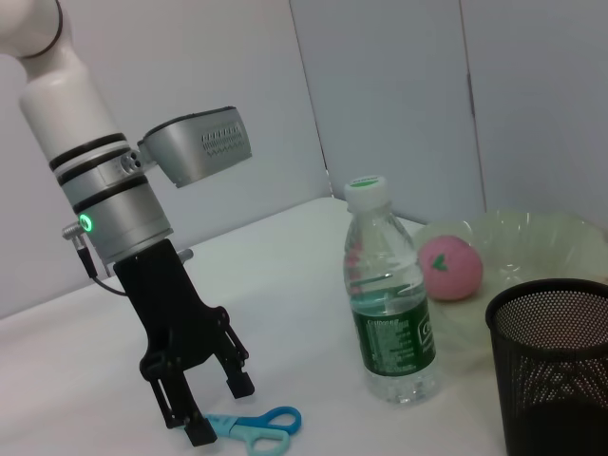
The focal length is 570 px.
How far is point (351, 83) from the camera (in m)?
0.827
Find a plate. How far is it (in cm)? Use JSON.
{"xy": [541, 242], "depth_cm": 58.3}
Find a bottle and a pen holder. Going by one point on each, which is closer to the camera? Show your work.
Bottle: at (389, 304), depth ≈ 42.4 cm
Pen holder: at (555, 361), depth ≈ 31.1 cm
Comparison: 31.1 < 42.4
Answer: pen holder
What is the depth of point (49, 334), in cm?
73.3
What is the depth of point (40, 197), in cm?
80.9
